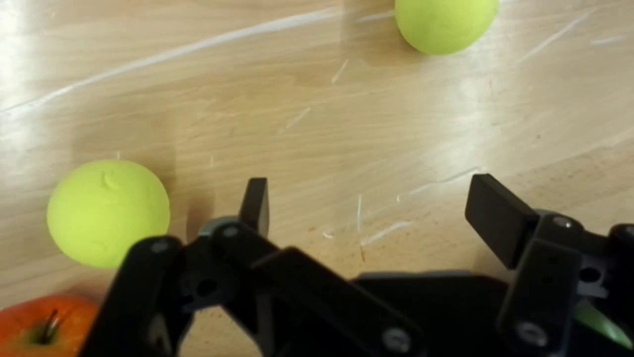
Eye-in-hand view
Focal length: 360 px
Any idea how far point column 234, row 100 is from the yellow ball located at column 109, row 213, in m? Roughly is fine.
0.10
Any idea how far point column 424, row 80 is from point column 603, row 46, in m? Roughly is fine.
0.15
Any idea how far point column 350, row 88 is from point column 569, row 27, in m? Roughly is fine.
0.17
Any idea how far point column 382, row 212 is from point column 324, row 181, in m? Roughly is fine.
0.05
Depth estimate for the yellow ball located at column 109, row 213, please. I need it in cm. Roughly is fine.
18
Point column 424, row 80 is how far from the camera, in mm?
258
